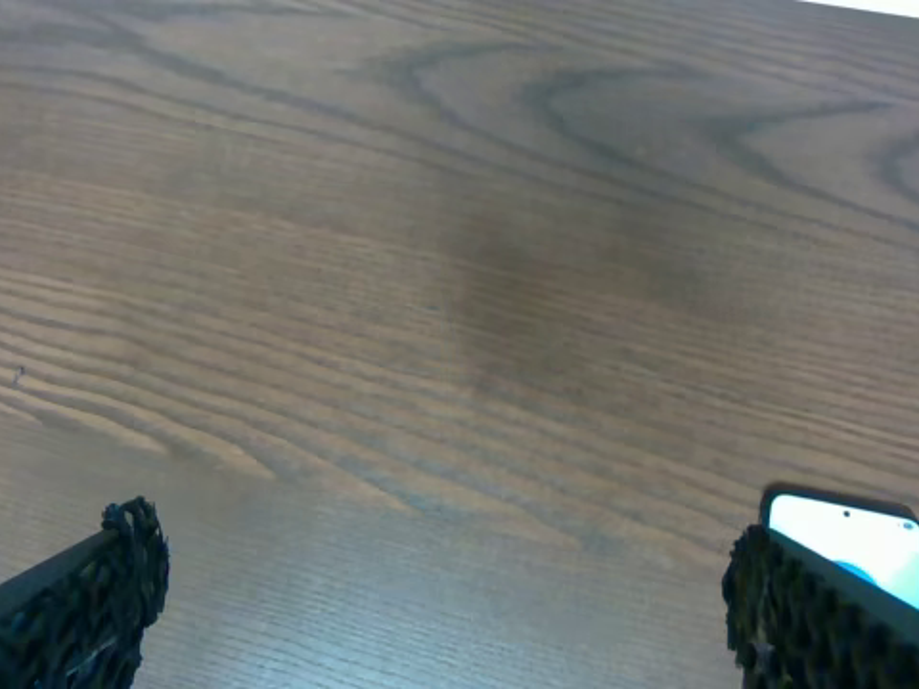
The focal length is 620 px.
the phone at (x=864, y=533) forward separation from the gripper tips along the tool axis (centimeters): 16
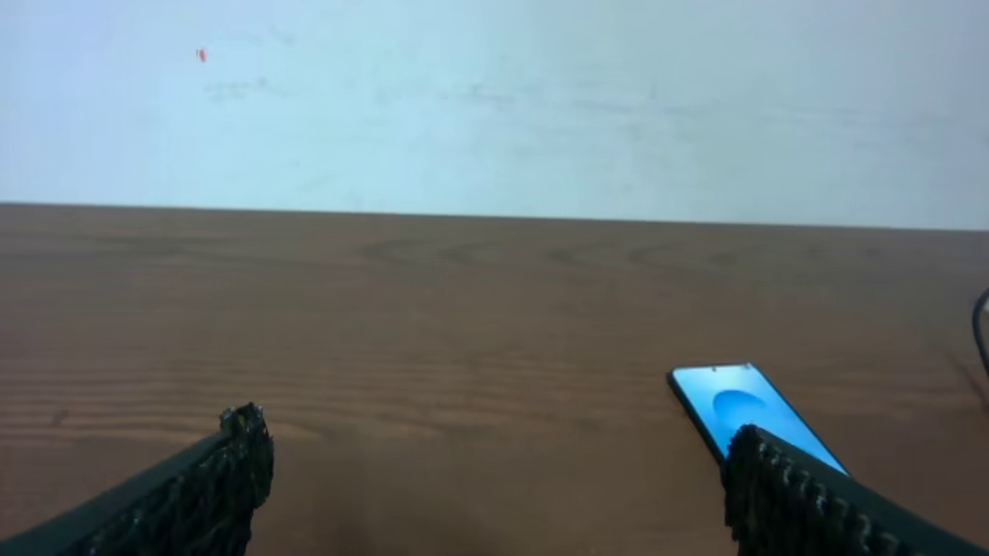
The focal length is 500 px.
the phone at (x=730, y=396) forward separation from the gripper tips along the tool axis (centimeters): 22
